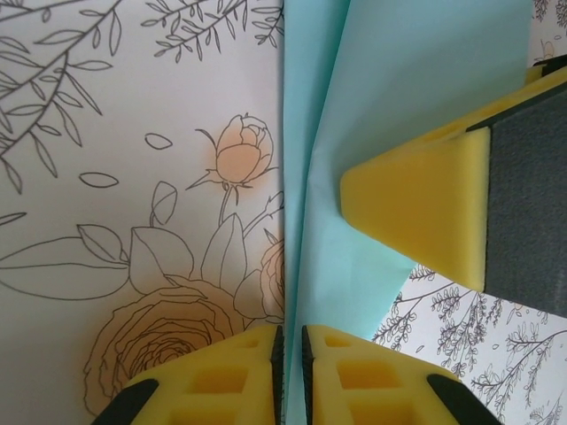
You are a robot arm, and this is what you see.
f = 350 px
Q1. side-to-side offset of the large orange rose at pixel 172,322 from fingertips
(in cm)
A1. 3.0 cm to the left

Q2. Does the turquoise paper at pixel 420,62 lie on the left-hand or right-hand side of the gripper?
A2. right

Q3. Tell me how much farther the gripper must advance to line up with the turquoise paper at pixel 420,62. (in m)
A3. 0.038 m

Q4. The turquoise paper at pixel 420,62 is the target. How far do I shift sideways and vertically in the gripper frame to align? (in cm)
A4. 3.7 cm to the right, 6.8 cm up

